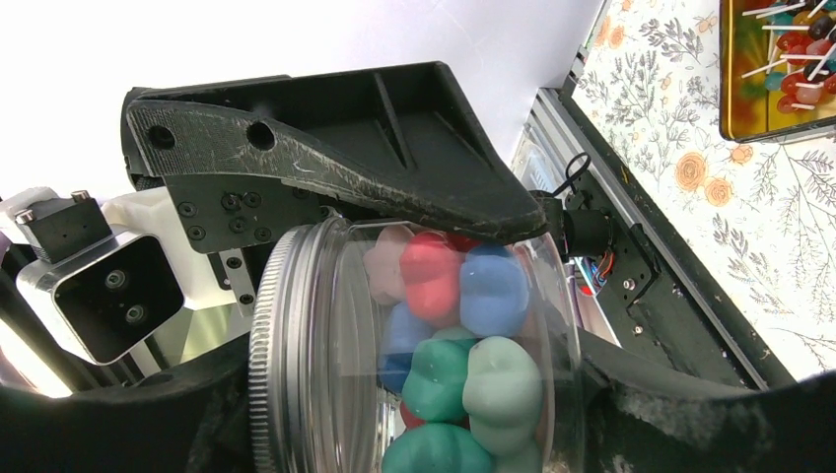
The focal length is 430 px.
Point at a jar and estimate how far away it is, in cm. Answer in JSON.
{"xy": [416, 354], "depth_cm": 8.7}
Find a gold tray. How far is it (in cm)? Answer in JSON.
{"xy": [753, 122], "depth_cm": 33.8}
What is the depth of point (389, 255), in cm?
9.9
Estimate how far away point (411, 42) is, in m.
0.650
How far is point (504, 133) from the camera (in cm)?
80.8
